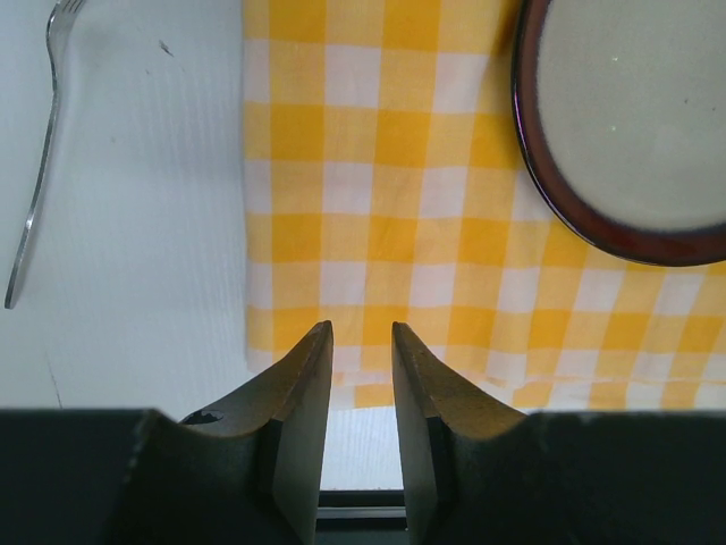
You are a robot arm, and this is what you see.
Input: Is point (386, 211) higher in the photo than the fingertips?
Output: Yes.
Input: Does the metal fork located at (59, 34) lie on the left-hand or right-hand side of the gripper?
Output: For the metal fork located at (59, 34), it's left.
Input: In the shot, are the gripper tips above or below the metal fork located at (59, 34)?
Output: In the shot, the gripper tips are below the metal fork located at (59, 34).
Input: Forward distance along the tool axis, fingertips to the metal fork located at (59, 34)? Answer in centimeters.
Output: It's 12.1 cm.
